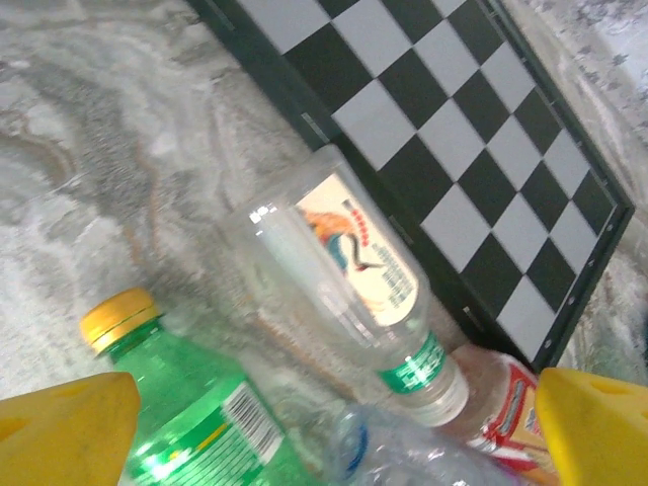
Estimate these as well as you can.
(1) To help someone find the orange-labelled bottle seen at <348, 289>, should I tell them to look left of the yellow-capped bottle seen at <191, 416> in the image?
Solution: no
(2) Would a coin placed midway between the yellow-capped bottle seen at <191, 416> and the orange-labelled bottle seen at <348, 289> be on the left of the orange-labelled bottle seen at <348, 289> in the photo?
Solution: yes
